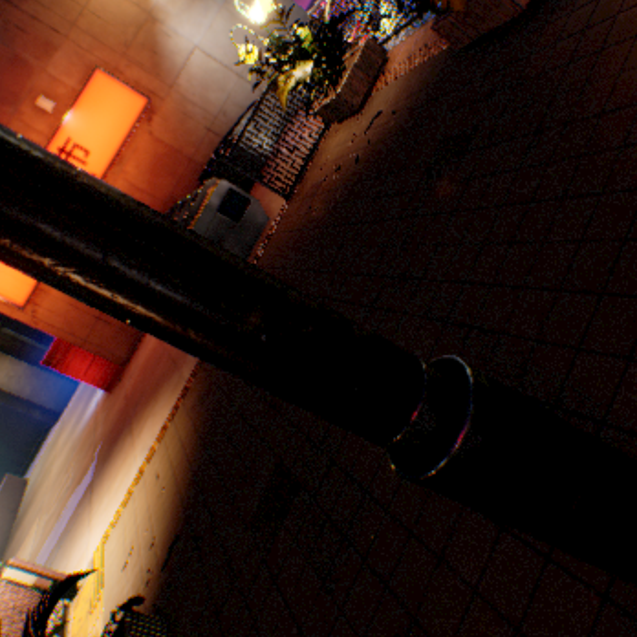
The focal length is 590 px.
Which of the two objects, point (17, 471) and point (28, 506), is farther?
point (17, 471)

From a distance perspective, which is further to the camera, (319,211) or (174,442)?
(174,442)

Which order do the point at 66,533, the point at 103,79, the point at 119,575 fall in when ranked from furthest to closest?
1. the point at 103,79
2. the point at 66,533
3. the point at 119,575

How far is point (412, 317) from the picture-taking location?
13.8ft

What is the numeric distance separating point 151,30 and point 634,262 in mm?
17091

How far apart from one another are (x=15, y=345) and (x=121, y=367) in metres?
14.3

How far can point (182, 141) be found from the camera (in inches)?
667

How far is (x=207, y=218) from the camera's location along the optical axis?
976 centimetres

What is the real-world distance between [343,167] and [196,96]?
36.4ft

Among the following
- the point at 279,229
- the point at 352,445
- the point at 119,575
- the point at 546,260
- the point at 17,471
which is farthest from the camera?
the point at 17,471

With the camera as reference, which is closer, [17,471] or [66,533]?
[66,533]

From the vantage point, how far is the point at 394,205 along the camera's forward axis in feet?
18.0

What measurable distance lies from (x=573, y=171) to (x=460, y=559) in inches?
87.2

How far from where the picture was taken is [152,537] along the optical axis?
23.4ft

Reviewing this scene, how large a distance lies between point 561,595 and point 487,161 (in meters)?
3.02

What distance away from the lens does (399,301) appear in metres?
4.50

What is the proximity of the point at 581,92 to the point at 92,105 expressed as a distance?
15262mm

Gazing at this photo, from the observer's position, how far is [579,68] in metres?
3.78

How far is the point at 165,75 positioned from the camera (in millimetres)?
16589

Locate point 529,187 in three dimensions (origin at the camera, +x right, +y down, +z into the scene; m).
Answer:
(1.37, -0.86, 3.66)

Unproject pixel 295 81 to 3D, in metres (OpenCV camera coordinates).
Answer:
(-0.32, -3.40, 8.05)

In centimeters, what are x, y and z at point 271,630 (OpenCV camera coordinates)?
(-29, 196, 396)

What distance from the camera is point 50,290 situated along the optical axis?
1629 cm
